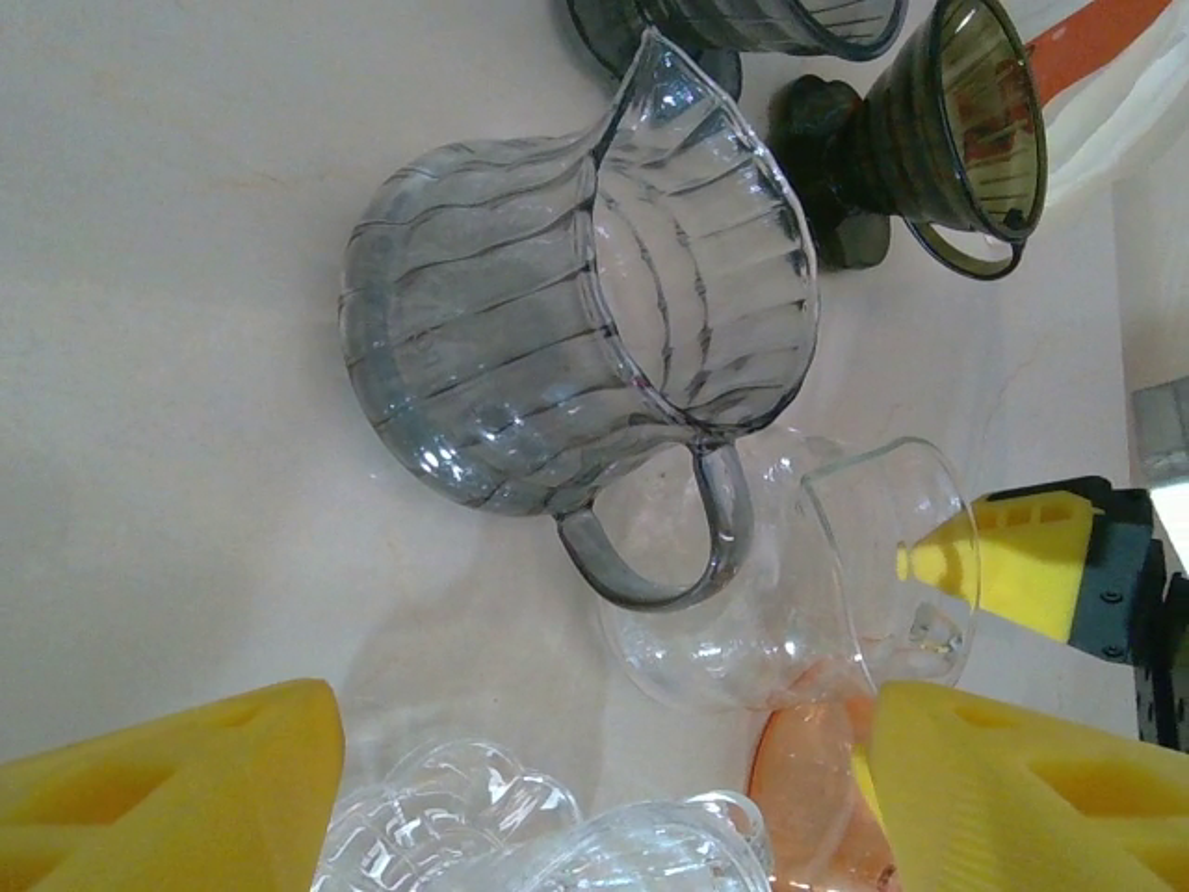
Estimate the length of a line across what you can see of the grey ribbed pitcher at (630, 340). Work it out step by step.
True size ≈ 11.9 cm
Edges: (405, 464), (809, 242)
Apparent size = √((809 - 405)² + (464 - 242)²) = 461 px
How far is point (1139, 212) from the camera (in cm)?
69.4
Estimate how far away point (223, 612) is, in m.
0.178
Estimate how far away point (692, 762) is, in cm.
27.6
